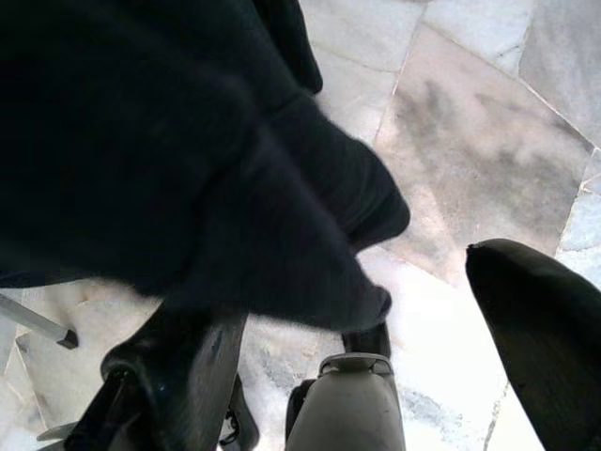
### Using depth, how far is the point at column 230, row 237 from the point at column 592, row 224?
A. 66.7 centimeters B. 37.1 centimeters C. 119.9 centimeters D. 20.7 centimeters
A

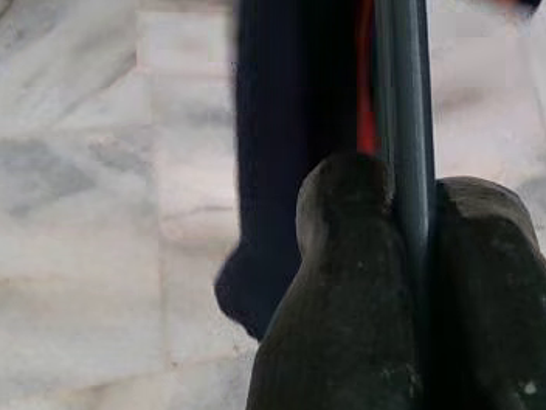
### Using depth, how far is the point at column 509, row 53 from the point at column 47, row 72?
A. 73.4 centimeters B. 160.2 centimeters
A

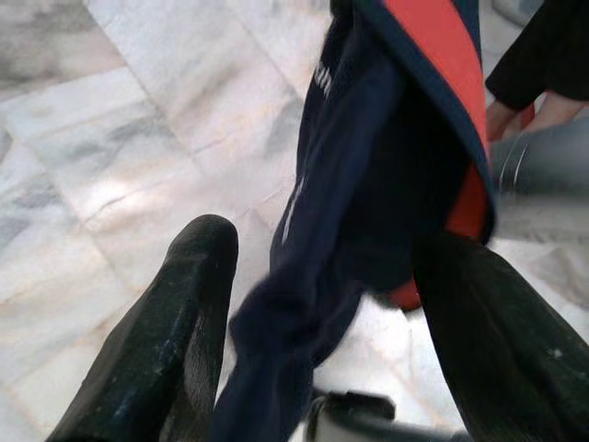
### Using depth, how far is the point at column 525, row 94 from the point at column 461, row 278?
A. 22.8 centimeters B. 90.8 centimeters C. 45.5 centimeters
B

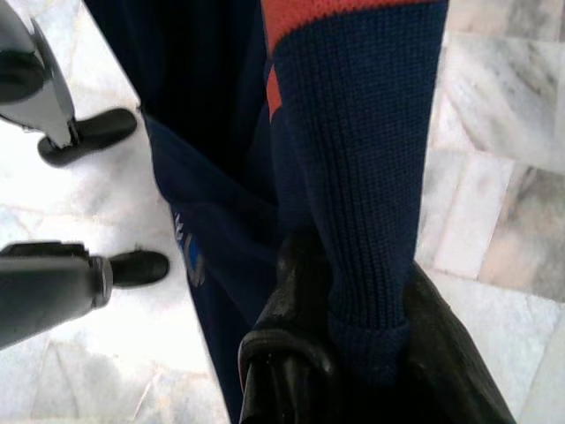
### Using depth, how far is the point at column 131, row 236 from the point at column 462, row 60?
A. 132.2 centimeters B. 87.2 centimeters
B

